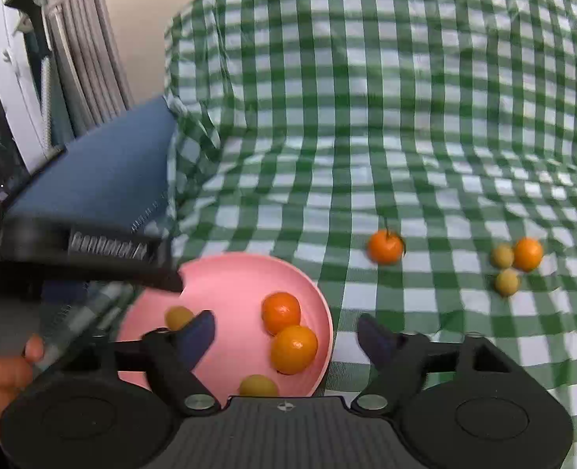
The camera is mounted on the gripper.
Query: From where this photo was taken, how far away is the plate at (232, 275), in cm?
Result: About 30.3 cm from the camera.
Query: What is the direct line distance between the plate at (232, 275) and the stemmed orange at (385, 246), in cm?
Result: Somewhere around 16.5 cm.
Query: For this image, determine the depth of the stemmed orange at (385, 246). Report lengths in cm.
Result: Close to 30.1 cm.
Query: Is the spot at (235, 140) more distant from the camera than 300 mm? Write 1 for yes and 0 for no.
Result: 1
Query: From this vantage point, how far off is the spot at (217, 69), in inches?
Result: Estimated at 19.6 in.
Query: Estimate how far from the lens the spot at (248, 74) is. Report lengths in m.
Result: Depth: 0.519 m.
